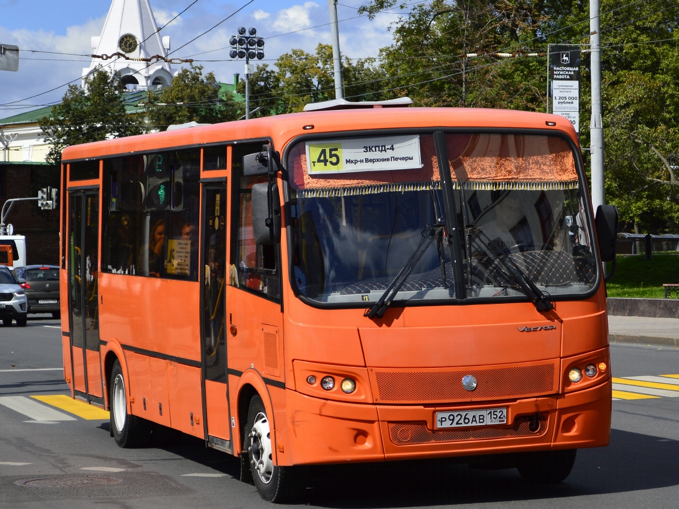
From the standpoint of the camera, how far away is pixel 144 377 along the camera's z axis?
9719mm

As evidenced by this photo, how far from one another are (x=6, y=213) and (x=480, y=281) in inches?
2720

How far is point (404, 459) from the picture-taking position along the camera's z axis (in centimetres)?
695

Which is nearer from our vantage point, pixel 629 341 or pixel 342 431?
pixel 342 431

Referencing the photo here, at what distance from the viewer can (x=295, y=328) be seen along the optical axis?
22.8 feet

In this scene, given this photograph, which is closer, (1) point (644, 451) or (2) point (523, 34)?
(1) point (644, 451)

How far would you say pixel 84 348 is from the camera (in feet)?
37.3

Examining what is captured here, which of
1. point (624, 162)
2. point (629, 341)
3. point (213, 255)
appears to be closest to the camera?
point (213, 255)

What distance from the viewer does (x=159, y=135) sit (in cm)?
948

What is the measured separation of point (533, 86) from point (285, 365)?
3501 cm

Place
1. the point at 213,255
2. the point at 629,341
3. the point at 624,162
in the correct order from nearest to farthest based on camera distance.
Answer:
the point at 213,255 → the point at 629,341 → the point at 624,162

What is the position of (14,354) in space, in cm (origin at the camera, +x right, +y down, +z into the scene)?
(-614, 188, 2181)

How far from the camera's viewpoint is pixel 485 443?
702 centimetres

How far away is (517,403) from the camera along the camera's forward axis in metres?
7.05

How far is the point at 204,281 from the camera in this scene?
840 centimetres

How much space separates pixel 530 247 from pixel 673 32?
38.4 meters

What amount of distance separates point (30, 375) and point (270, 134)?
11265 mm

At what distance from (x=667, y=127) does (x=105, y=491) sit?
35565 mm

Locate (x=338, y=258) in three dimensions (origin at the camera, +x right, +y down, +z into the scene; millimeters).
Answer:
(-4, 23, 7051)

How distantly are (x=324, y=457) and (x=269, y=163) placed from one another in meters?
1.84

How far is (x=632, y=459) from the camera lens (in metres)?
8.94

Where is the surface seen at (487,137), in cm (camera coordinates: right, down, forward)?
(97, -76, 755)

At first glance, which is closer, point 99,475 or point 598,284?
point 598,284
